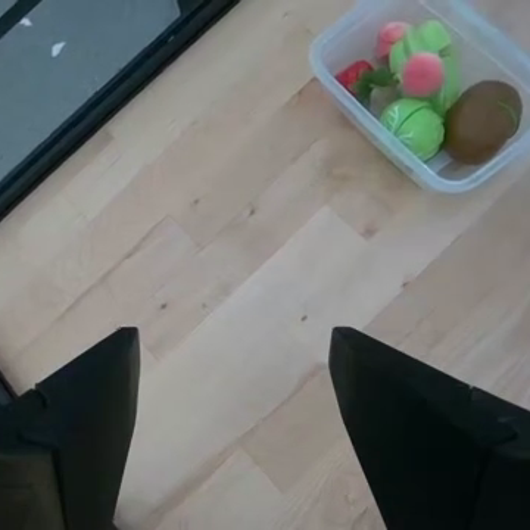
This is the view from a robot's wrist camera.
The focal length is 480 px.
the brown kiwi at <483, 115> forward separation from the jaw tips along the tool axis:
27 centimeters
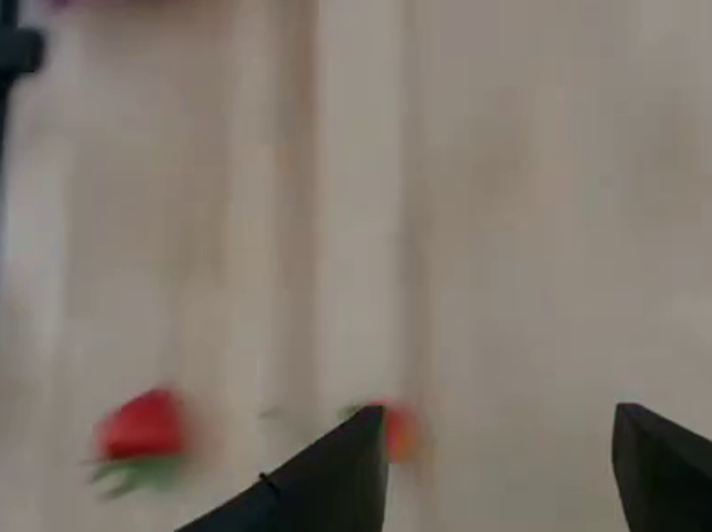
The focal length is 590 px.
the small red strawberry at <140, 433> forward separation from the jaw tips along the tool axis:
13 centimeters
